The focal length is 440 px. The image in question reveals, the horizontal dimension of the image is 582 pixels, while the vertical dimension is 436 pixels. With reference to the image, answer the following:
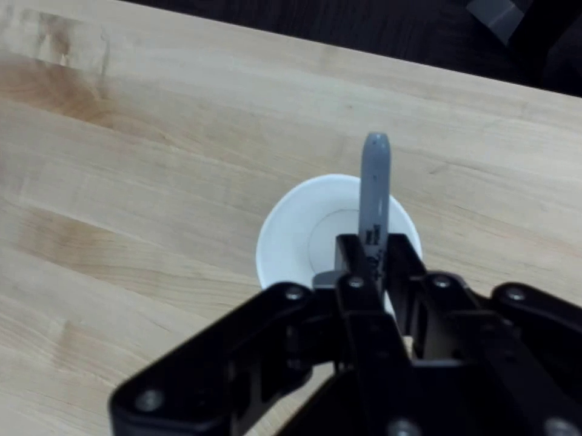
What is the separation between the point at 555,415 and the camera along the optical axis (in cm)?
7.1

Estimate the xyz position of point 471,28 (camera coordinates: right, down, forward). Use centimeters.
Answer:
(46.1, -48.5, 113.7)

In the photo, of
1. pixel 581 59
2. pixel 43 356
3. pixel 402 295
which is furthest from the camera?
pixel 581 59

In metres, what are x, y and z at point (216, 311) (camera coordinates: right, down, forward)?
(-0.060, 0.076, 0.361)

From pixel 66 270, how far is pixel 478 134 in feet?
1.169

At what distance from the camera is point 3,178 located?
0.406 meters

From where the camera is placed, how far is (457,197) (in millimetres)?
328

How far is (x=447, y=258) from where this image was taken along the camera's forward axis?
32.8cm

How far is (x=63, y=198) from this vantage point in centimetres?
39.3

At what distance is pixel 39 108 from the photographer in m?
0.401

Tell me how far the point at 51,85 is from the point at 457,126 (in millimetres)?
348

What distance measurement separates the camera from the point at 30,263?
39.7 cm

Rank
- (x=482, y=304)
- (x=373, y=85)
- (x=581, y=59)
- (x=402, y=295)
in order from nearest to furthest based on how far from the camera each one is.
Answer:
(x=482, y=304) → (x=402, y=295) → (x=373, y=85) → (x=581, y=59)

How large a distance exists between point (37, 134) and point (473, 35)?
3.553 feet

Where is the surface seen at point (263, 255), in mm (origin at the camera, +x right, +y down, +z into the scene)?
(-15, 21, 245)

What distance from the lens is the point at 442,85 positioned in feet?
1.091

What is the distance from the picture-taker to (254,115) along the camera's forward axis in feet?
1.185

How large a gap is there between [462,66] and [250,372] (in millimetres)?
1204

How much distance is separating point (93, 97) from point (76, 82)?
23 mm

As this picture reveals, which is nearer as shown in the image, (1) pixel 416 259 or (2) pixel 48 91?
(1) pixel 416 259

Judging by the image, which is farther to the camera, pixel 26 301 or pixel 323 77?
pixel 26 301

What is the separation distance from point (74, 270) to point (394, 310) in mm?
325
